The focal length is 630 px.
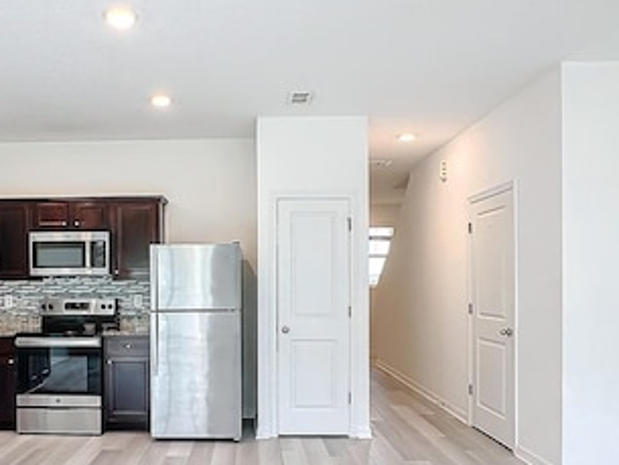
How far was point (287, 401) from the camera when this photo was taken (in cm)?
537

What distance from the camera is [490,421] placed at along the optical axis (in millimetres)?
5532

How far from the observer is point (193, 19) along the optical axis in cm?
340

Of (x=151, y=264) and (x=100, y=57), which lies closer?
(x=100, y=57)

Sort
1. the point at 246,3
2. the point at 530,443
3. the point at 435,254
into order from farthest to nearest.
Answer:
1. the point at 435,254
2. the point at 530,443
3. the point at 246,3

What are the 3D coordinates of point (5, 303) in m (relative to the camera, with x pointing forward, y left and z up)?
(5.90, 3.01, -0.70)

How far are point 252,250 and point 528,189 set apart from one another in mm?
2617

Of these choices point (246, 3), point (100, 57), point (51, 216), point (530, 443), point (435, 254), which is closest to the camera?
point (246, 3)

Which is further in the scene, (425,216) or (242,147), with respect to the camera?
(425,216)

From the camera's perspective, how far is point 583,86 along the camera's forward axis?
447 centimetres

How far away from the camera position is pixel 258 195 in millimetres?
5488

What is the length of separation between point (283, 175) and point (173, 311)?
1.50 m

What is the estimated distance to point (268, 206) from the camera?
18.0ft

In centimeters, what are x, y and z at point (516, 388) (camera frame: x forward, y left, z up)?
(500, -155, -120)

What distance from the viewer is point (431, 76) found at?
180 inches

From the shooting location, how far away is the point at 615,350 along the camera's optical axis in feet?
14.3

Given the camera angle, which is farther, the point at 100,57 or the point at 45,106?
the point at 45,106

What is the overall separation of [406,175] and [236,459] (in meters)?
4.97

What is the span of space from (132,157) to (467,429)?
4.09 meters

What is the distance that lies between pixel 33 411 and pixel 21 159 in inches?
99.6

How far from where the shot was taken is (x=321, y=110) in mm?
5341

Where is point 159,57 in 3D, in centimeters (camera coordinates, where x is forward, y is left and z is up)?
(395, 95, 108)

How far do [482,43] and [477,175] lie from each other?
210 centimetres
